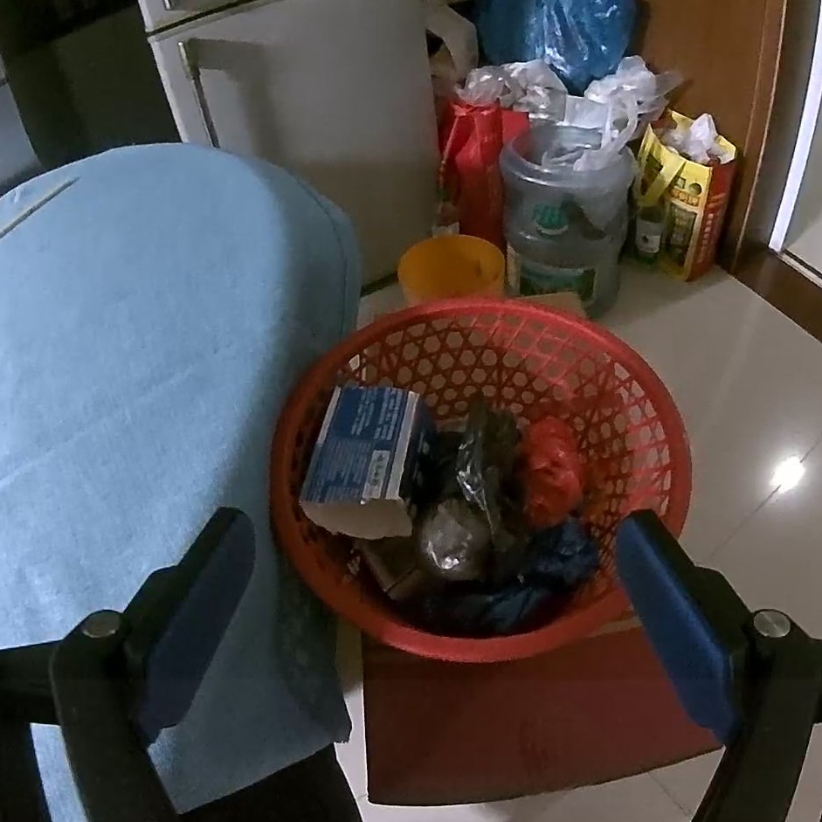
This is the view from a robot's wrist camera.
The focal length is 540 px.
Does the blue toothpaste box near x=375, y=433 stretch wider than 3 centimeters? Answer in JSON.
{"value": true}
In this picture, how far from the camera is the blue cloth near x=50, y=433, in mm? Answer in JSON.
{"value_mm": 269}
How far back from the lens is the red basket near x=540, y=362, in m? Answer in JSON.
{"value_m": 0.386}
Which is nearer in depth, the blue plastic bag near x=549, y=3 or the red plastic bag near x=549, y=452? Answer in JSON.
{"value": "red plastic bag"}
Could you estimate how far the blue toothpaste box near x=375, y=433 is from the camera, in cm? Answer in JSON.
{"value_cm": 32.4}
